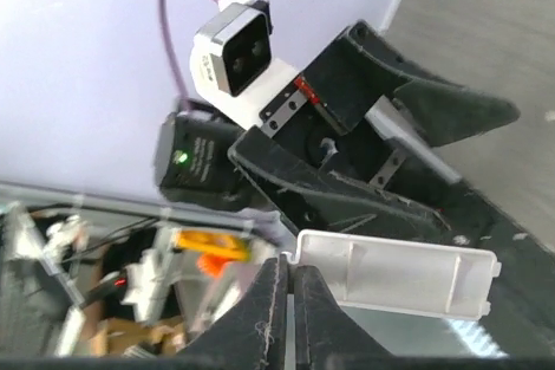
the depth at the flat white plastic lid? Use cm.
=> 14.4 cm
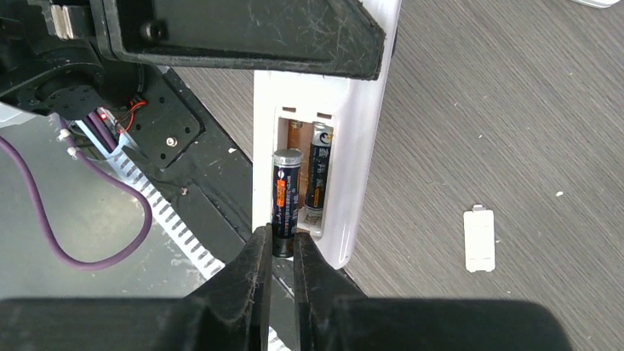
the depth at the remote control? Use cm.
=> 13.0 cm
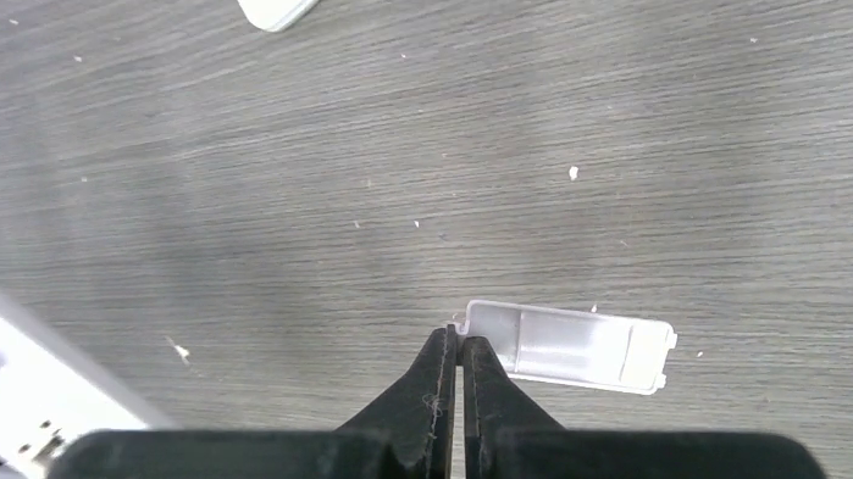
the depth at the small white battery cover? Use cm.
=> 14.5 cm
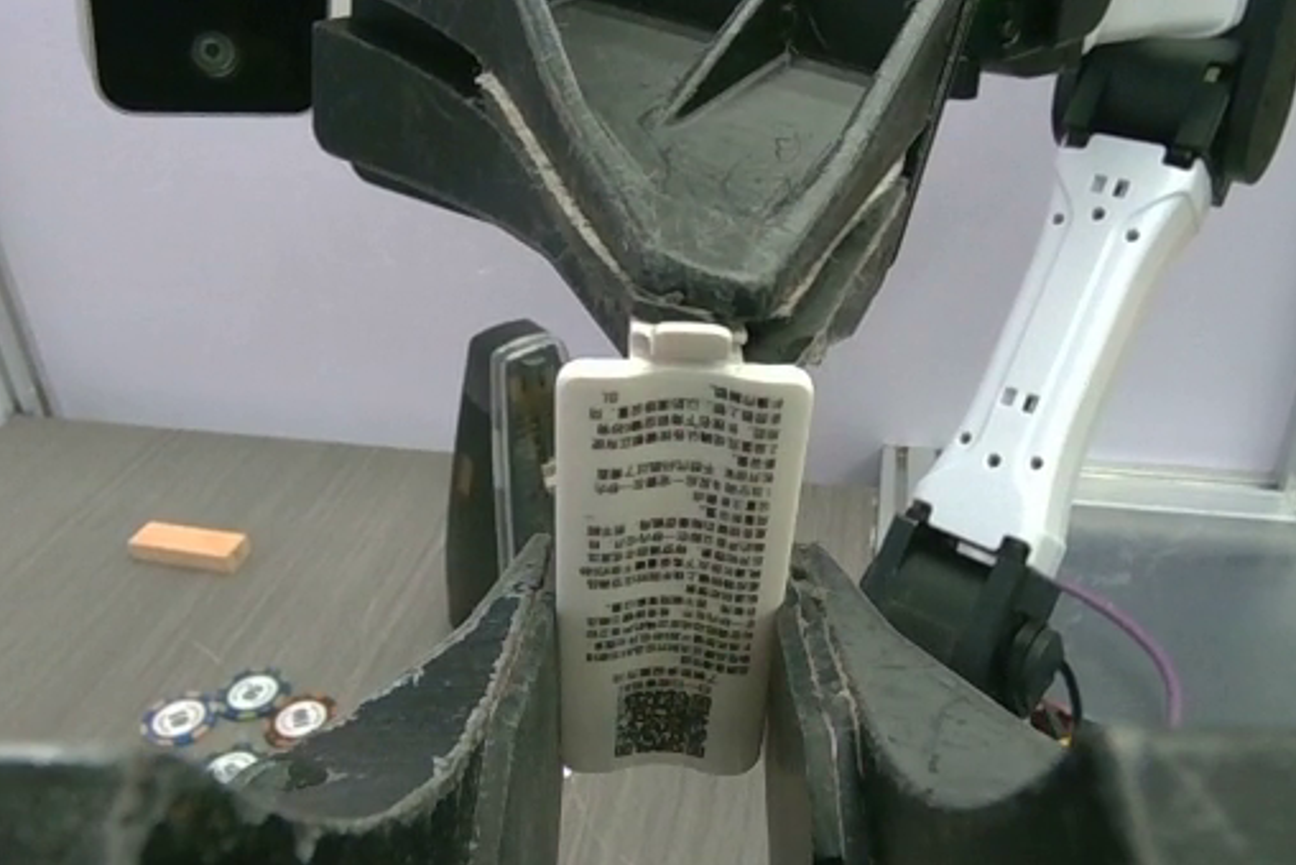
the depth at the remote control? Use cm.
=> 11.1 cm
